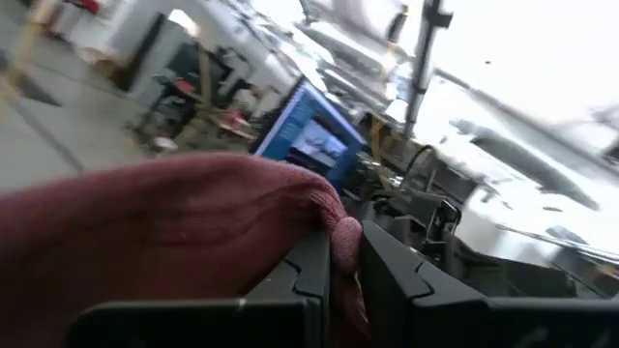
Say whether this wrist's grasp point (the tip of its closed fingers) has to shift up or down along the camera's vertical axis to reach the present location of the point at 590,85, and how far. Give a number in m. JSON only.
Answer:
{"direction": "up", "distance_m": 0.794}

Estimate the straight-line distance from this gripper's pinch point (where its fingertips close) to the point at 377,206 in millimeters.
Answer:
272

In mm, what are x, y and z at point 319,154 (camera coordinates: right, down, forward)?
(29, -87, 1184)

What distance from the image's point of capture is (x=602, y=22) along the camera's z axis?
2.167 m

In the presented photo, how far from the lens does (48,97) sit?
3.512 m

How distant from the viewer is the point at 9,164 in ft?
7.113

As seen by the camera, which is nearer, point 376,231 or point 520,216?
point 376,231

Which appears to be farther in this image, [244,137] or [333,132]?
[244,137]

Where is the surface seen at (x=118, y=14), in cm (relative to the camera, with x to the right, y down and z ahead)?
(-287.0, -241.0, 459.7)

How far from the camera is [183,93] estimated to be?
14.411ft

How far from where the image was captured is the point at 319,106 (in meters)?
1.001

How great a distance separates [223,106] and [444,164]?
3456 mm

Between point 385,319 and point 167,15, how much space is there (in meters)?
5.645

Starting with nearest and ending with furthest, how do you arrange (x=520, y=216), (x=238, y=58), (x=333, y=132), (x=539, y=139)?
(x=333, y=132) < (x=539, y=139) < (x=520, y=216) < (x=238, y=58)

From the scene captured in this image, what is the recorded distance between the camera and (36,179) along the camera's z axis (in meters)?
2.212

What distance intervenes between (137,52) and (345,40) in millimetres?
3118

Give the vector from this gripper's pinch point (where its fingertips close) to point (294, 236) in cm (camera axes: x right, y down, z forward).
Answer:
(-1.7, 0.3, 0.7)

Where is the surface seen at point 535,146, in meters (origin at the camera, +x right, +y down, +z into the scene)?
(2.497, -0.345, 3.468)

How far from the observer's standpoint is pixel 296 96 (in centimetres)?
88.8

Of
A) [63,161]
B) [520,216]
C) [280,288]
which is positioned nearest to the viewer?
[280,288]

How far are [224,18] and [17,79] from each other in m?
2.752

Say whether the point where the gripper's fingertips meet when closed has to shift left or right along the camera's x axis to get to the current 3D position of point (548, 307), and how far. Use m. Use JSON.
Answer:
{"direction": "right", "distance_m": 0.017}

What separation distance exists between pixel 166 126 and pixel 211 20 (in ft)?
5.926

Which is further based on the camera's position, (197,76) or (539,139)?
(197,76)

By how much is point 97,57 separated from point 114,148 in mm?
2252

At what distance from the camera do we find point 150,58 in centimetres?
466.9

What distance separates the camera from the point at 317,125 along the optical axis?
105.7 centimetres
